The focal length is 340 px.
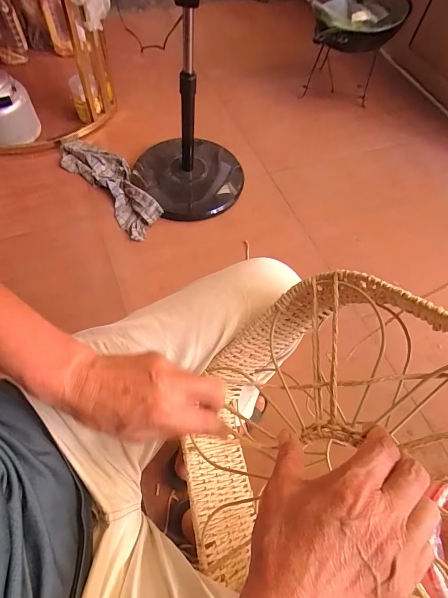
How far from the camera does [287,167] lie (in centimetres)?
125.0

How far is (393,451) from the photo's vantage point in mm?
251

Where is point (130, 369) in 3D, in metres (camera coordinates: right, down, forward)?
(-0.084, 0.064, 0.290)

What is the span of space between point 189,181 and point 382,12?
105.9 centimetres

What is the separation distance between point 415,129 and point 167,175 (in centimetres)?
97.7

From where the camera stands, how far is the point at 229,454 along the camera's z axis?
444mm

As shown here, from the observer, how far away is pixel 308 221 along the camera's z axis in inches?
50.07

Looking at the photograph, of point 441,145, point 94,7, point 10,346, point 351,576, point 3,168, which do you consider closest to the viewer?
point 351,576

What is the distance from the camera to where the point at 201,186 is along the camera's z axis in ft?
3.771

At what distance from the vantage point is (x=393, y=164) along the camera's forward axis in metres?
1.296

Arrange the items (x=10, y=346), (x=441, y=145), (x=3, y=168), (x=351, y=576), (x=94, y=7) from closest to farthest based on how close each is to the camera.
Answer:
(x=351, y=576) → (x=10, y=346) → (x=94, y=7) → (x=3, y=168) → (x=441, y=145)

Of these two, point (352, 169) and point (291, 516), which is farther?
point (352, 169)

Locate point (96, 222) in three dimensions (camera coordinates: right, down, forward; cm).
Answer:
(-39.2, -22.7, 104.1)

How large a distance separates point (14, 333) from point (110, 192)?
35.99 inches

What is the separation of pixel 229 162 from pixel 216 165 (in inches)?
4.69

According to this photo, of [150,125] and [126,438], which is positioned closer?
[126,438]

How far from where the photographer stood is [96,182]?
110.6cm

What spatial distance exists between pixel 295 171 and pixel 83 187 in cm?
71.5

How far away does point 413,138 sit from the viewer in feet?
4.517

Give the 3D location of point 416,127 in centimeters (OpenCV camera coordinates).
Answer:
(72.3, -63.7, 141.3)

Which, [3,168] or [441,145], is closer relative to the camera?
[3,168]

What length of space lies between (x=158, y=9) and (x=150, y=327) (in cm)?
205.5

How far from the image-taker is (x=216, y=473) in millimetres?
407
